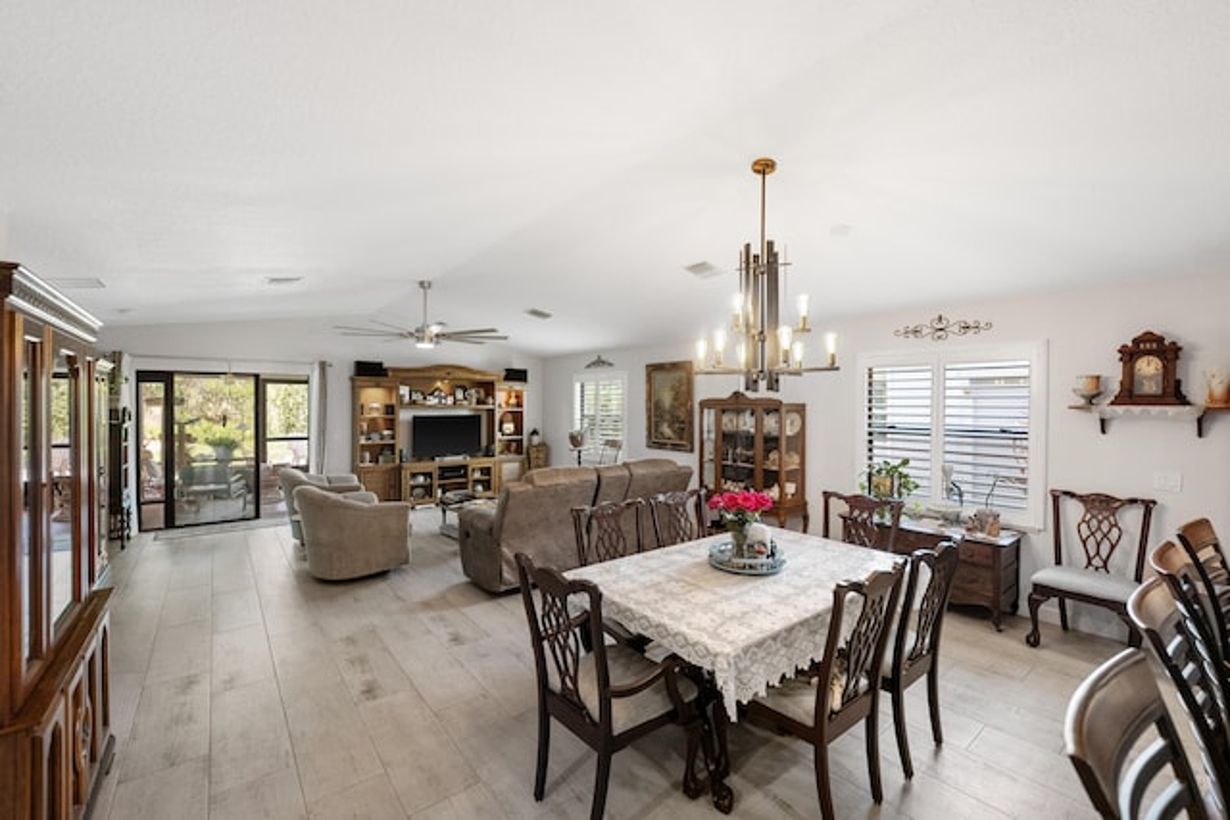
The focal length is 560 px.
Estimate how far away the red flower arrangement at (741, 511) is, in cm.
277.0
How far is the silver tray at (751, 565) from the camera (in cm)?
274.4
